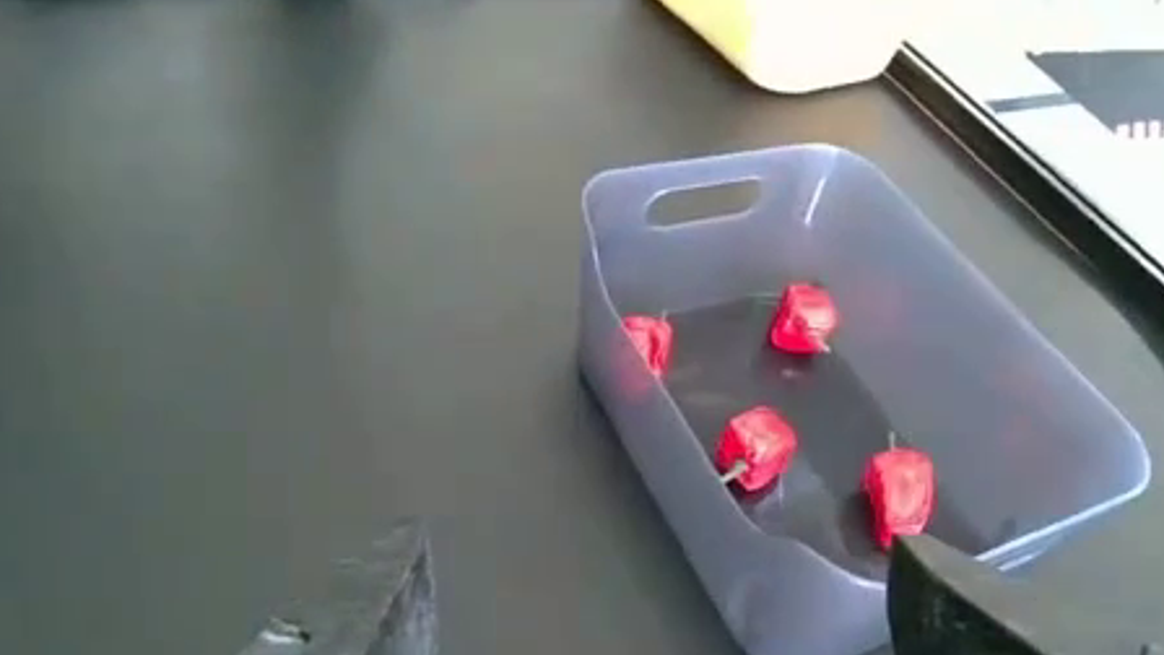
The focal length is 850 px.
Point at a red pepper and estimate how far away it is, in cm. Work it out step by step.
Pixel: (757, 443)
Endpoints: (723, 432), (786, 464)
Size in pixels = sqrt((786 - 723)^2 + (464 - 432)^2) = 71 px
True size: about 2.8 cm
Depth = focal length * true size / size in pixels = 850 * 2.8 / 71 = 33.5 cm
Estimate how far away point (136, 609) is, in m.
0.278
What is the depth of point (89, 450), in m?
0.312
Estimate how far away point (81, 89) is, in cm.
44.8
